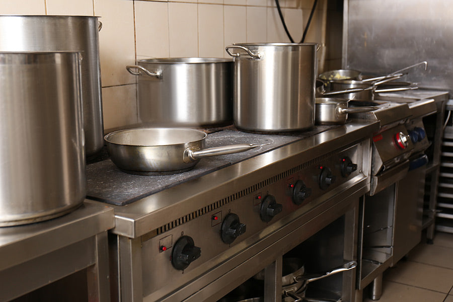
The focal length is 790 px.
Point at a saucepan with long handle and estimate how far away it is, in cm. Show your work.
Pixel: (163, 149)
Edge pixels: (107, 150), (261, 144)
Size in pixels = sqrt((261 - 107)^2 + (150 - 144)^2) = 154 px
Physical size ≈ 45.3 cm
Depth = focal length * physical size / size in pixels = 790 * 45.3 / 154 = 232.4 cm
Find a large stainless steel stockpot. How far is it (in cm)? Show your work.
Pixel: (184, 91)
Edge pixels: (138, 88), (232, 93)
Size in pixels = sqrt((232 - 138)^2 + (93 - 88)^2) = 94 px
Physical size ≈ 34.4 cm
Depth = focal length * physical size / size in pixels = 790 * 34.4 / 94 = 289.1 cm
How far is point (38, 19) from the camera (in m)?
2.277
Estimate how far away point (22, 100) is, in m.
1.853
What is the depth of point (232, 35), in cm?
368.0
